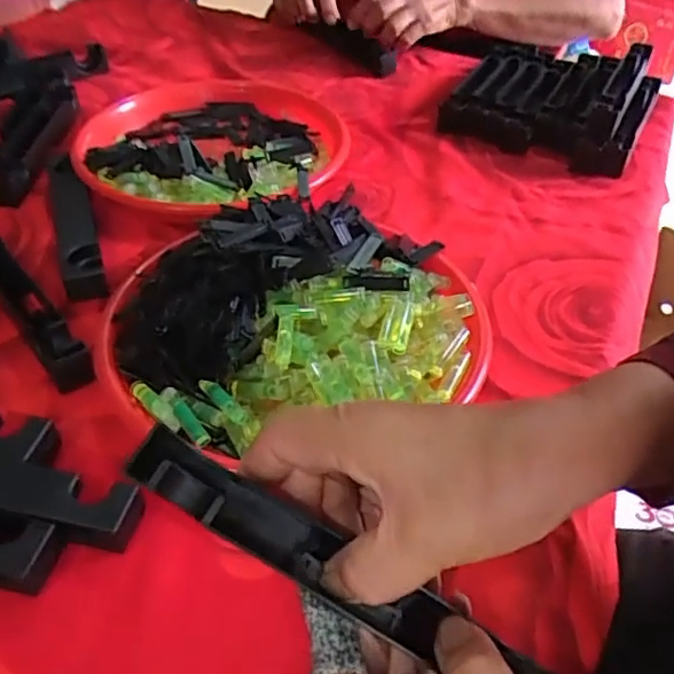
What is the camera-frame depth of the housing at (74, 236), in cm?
55.1
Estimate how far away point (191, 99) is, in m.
0.620
